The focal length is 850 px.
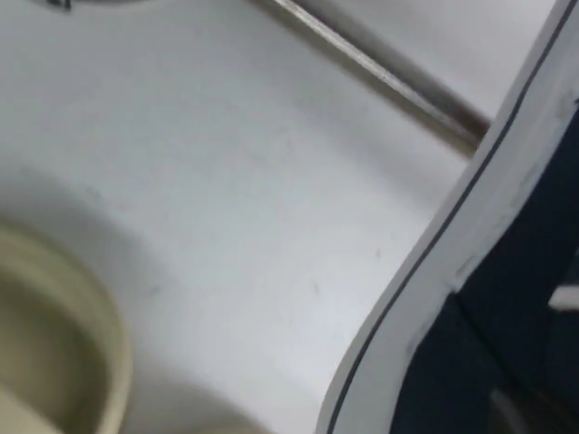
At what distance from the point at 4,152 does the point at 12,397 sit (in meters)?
0.088

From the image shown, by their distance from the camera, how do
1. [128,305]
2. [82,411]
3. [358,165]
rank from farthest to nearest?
[358,165] > [128,305] > [82,411]

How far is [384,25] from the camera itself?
0.295 m

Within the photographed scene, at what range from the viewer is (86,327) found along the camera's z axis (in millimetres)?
226

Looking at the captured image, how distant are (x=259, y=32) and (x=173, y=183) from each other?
60 millimetres

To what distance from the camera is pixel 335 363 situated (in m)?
0.261

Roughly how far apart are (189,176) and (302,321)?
57 mm

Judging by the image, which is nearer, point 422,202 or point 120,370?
point 120,370

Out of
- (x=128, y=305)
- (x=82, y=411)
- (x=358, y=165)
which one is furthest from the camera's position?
(x=358, y=165)

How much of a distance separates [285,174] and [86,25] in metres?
0.079

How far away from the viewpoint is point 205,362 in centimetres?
25.1

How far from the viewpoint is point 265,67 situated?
280 mm

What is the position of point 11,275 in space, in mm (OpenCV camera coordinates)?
(-76, 16, 227)

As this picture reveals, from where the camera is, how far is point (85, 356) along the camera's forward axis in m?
0.226

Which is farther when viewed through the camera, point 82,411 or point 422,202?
point 422,202

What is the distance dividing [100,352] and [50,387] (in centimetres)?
1.7

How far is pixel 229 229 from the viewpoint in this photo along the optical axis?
0.864 feet

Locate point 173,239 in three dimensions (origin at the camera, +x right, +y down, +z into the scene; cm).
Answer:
(-3.6, 0.7, 25.8)

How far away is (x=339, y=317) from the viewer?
265 mm

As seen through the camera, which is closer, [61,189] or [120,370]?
[120,370]

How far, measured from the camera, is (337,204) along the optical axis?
0.275m

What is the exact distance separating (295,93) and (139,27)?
5.5 cm

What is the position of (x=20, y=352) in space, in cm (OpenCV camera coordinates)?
(-7.3, 3.7, 22.5)
